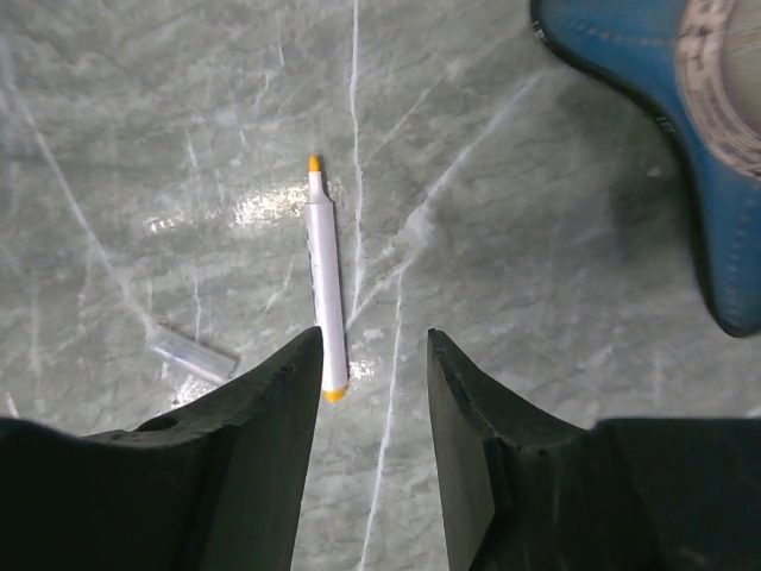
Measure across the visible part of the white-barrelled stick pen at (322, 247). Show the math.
Real span ≈ 11.1 cm
Endpoints: (314, 156), (337, 400)
Span in the image = √((337 - 314)² + (400 - 156)²) = 245 px
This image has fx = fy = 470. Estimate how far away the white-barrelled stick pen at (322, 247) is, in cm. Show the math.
Distance from the camera = focal length × real span / span in the image = 470 × 11.1 / 245 = 21.3 cm
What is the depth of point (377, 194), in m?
0.207
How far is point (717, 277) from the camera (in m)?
0.175
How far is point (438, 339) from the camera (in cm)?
13.3
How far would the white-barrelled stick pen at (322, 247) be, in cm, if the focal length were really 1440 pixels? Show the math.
Distance from the camera = focal length × real span / span in the image = 1440 × 11.1 / 245 = 65.2 cm
